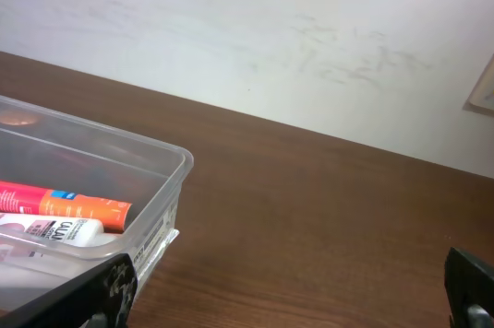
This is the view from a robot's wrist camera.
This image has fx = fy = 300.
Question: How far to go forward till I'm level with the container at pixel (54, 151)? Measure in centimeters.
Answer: about 18.8 cm

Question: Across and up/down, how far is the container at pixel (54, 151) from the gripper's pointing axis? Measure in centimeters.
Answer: 21.5 cm left, 3.8 cm down

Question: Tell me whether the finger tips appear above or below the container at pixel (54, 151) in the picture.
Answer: below

